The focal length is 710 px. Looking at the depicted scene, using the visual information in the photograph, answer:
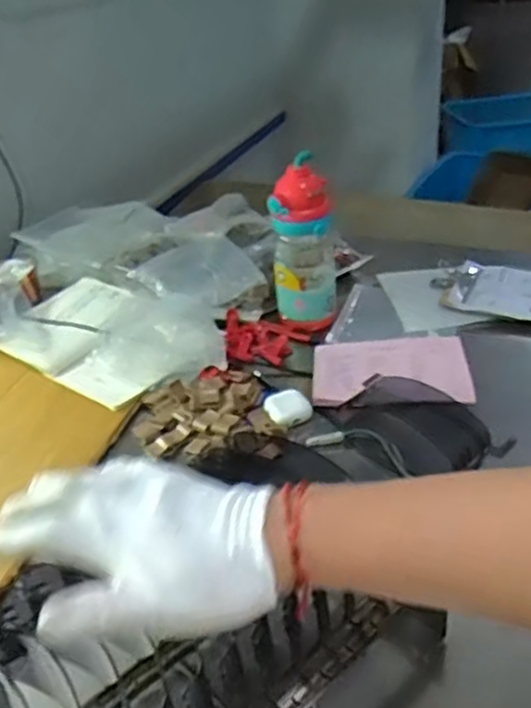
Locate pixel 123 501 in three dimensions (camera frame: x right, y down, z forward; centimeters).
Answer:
(-7.8, 8.1, 39.9)

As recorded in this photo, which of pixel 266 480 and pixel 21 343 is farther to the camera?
pixel 21 343

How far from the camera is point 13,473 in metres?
0.711

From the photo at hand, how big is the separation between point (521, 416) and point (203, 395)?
334 mm

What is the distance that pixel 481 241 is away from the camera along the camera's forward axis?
5.812 ft

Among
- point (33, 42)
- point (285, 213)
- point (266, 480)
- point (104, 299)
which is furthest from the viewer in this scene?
point (33, 42)

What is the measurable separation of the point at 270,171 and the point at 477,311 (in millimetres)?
1041

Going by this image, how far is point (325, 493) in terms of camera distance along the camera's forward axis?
38.2cm

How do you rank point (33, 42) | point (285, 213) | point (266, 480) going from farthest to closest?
1. point (33, 42)
2. point (285, 213)
3. point (266, 480)

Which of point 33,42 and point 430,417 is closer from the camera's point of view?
point 430,417

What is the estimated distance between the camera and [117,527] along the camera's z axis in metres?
0.380

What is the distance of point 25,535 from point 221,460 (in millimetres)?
340

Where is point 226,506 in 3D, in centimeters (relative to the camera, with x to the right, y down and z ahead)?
(-2.1, 8.3, 39.3)

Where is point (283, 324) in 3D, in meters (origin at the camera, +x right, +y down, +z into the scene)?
(0.023, -0.037, 0.902)

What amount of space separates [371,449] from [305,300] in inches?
9.09

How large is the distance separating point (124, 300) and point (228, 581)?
60.5 centimetres

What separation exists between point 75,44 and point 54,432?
150.6cm

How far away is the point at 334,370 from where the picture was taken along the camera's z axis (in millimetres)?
807

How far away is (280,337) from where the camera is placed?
88.6 cm

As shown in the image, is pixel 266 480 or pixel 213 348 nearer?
pixel 266 480

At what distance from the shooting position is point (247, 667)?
17.19 inches

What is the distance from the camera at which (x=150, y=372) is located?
2.689 feet

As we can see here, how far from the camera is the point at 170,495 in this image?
403 millimetres
